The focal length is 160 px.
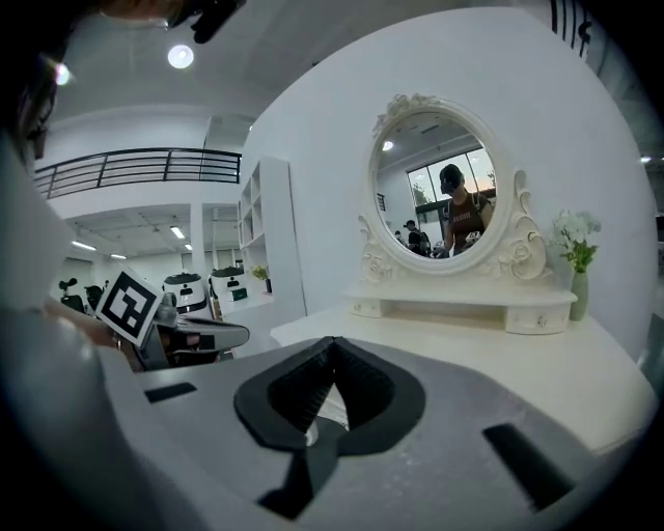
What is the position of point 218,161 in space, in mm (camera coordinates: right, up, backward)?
(-2579, 2213, -2664)

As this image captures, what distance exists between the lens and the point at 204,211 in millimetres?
2717

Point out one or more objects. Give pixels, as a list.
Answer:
- tabletop (497, 358)

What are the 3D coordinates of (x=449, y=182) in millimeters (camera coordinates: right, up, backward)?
(403, 271, -433)

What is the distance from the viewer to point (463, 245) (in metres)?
0.421

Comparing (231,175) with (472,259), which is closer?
(472,259)

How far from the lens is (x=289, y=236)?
1.205 meters

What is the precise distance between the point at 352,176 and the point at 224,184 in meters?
3.351

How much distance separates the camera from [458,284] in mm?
419

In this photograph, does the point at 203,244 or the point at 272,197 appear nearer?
the point at 272,197

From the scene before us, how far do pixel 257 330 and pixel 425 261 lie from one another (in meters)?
1.086

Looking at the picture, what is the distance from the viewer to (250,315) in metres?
0.950

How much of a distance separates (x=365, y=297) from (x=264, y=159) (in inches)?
51.79

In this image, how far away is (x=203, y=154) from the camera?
2.467m

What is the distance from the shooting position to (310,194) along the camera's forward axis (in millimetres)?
1021

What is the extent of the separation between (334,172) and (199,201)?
10.173ft

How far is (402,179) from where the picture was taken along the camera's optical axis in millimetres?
560
